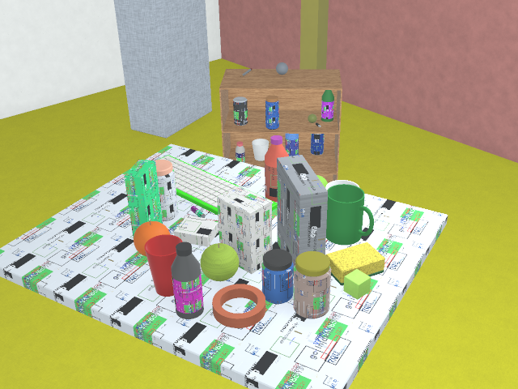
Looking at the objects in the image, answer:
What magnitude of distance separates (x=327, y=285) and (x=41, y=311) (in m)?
1.606

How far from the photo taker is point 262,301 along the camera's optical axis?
3.978 feet

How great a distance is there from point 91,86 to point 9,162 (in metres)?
1.127

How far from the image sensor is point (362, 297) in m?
1.254

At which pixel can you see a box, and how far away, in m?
(143, 194), 1.373 m

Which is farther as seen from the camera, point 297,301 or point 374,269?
point 374,269

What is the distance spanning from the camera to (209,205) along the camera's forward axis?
155.9cm

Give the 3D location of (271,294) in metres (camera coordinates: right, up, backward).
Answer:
(0.025, -0.201, -1.226)

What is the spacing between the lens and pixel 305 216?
3.962 feet

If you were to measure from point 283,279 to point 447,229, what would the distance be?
184.2 centimetres

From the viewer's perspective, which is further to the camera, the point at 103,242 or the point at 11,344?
the point at 11,344

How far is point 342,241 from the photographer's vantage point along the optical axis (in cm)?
141.5

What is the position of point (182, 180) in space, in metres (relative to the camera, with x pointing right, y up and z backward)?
(-0.210, 0.039, -1.673)

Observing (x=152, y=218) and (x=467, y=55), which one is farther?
(x=467, y=55)

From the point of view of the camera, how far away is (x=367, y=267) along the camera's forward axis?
4.251 ft

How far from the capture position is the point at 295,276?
1174 millimetres

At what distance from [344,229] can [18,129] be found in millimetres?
3151

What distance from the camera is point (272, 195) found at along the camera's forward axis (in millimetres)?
1587
